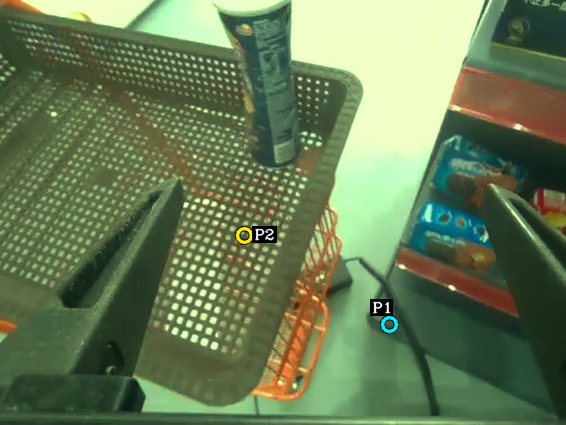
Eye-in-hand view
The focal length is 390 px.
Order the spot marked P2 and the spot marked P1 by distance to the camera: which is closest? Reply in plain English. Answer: The nearer to the camera, of the spot marked P2 and the spot marked P1, is the spot marked P2.
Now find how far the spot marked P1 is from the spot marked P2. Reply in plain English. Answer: Measured in 3D, the distance from the spot marked P2 to the spot marked P1 is 83.0 cm.
